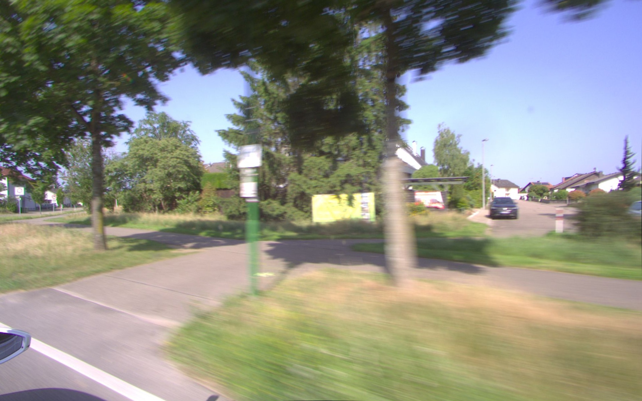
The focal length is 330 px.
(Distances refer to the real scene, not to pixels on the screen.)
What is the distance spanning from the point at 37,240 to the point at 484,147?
4131 centimetres

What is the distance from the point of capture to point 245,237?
41.2ft

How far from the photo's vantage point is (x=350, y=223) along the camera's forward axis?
15.3 m

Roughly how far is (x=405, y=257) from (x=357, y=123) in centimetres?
278

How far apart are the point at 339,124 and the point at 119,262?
230 inches

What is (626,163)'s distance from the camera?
29.7 meters

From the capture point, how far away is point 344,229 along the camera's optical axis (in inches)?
575

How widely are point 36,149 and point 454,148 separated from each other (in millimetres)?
43589

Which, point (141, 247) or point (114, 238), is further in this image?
point (114, 238)

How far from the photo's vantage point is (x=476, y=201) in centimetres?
3987

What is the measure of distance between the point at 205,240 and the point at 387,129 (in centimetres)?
860

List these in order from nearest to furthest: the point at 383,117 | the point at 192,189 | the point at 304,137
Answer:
the point at 383,117, the point at 304,137, the point at 192,189

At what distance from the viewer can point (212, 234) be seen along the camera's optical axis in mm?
13604

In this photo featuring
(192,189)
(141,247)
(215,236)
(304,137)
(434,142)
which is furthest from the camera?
(434,142)

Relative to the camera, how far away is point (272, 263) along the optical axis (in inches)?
284

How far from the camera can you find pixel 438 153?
144 ft

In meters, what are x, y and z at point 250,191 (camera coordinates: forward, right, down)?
(4.69, -1.01, -0.21)

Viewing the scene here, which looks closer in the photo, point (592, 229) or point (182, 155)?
point (592, 229)

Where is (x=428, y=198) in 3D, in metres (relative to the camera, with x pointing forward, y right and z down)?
(21.50, 6.98, -0.51)

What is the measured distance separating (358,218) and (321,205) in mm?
2763

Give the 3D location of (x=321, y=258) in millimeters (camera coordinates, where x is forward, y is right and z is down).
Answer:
(7668, -8, 1173)

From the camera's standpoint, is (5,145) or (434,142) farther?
(434,142)

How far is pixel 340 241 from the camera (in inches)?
447
